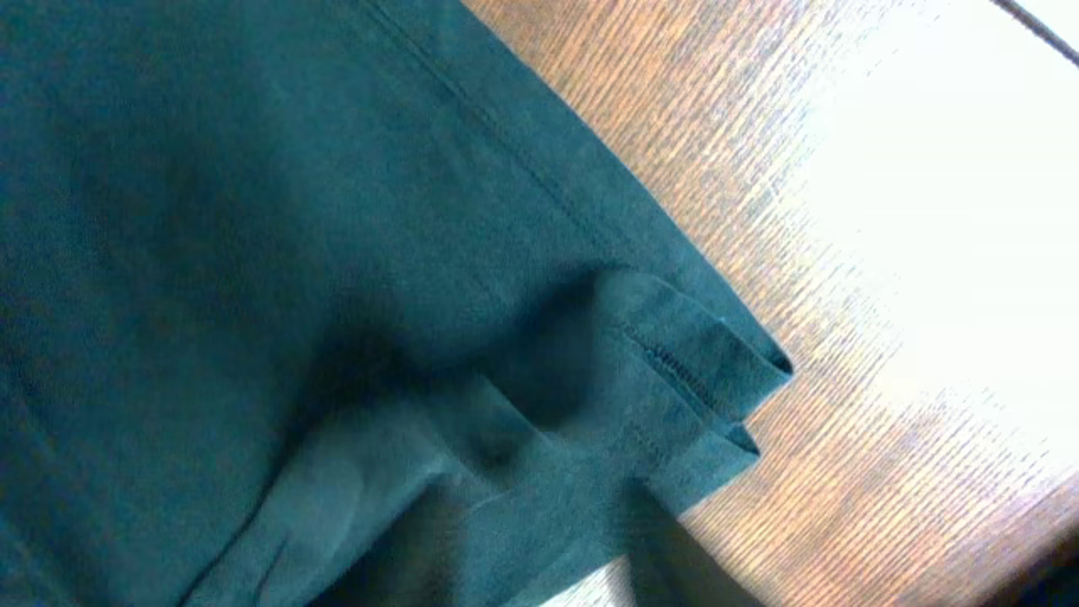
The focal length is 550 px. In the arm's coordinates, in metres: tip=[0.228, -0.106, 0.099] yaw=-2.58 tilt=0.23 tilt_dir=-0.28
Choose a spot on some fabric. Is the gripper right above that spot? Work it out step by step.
Fabric: at (373, 326)
Spot straight below the gripper: (582, 320)
Error right in the picture ≈ -0.083 m
Error up in the picture ≈ -0.008 m
Picture right, in the arm's axes = (cos(yaw), sin(yaw)) = (cos(-2.58), sin(-2.58)) = (-0.846, -0.533)
Picture up, in the arm's axes = (-sin(yaw), cos(yaw)) = (0.533, -0.846)
Move = error right * picture right + error up * picture up = -0.083 * (-0.846, -0.533) + (-0.008) * (0.533, -0.846) = (0.066, 0.051) m
Goal = tip + move = (0.228, -0.106) + (0.066, 0.051) = (0.294, -0.055) m
Distance to move = sqrt(0.066^2 + 0.051^2) = 0.083 m
Lined up (within 0.02 m)? 0.083 >= 0.02, so no
